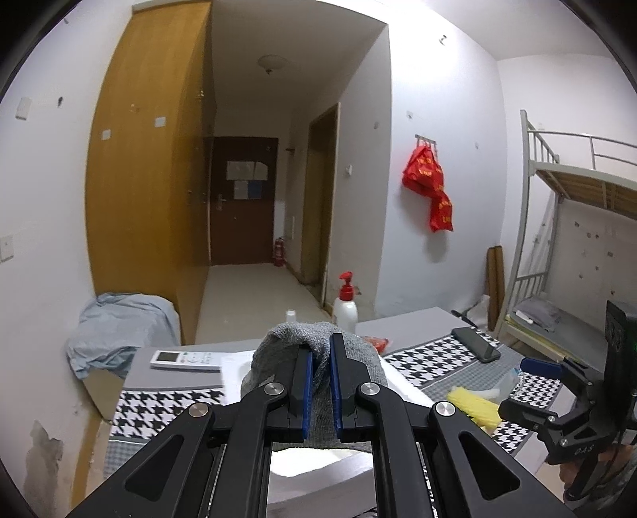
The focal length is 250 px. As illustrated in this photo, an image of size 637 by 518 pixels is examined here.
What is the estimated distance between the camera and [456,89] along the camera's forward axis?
1356 millimetres

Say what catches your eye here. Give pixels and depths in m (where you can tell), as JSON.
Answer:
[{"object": "bunk bed", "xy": [552, 223]}, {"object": "grey knitted cloth", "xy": [318, 338], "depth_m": 0.110}, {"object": "white remote", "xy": [185, 358], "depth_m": 0.435}]

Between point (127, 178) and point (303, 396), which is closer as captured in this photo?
point (303, 396)

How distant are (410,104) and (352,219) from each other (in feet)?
3.268

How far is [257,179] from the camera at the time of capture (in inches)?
139.63

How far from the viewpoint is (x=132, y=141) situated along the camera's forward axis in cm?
88.8

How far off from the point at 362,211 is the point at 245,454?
70.55 inches

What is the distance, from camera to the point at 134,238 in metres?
1.072

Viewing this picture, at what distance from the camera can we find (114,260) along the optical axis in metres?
1.052

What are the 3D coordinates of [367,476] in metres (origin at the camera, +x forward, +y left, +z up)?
(0.133, -0.034, -0.145)

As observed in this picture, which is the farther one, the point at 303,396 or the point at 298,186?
the point at 298,186

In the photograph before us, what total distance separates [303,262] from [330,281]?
0.823 meters

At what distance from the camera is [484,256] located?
2.022 meters

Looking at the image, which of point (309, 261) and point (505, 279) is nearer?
point (505, 279)

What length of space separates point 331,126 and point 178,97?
5.280ft

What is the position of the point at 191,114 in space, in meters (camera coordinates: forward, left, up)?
(1.316, 0.940, 1.186)

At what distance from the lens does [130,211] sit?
1016 mm

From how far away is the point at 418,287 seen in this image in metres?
1.759
